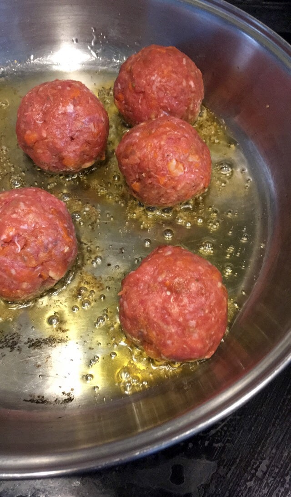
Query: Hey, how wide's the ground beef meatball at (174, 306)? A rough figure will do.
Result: 5 cm wide.
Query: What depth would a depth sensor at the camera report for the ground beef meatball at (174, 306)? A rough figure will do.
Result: It's 25 cm away.
